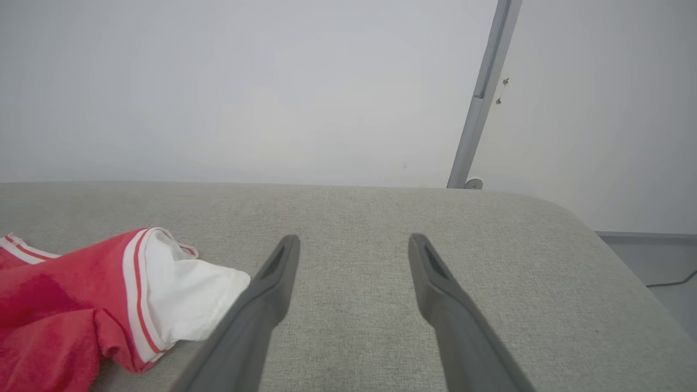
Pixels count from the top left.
What is the direct line distance between the point at (634, 335) and the grey metal post near (482, 98)? No need to be exact. Answer: The vector from the point at (634, 335) to the grey metal post near (482, 98) has a length of 46 cm.
depth from camera for the point at (509, 121)
No need to be exact. Answer: From the lens, the point at (509, 121) is about 59 cm away.
Nearer to camera: the point at (553, 373), or the grey metal post near (482, 98)? Answer: Of the point at (553, 373) and the grey metal post near (482, 98), the one in front from the camera's view is the point at (553, 373).
Camera-to-point at (486, 82) range? No need to be exact. Answer: The point at (486, 82) has a depth from the camera of 53 cm.
Looking at this photo, what's the depth of the point at (429, 118)? No need to be exact. Answer: The estimated depth of the point at (429, 118) from the camera is 52 cm.
What's the depth to the point at (634, 335)? No need to be exact. Answer: Measured from the camera, the point at (634, 335) is 23 cm away.
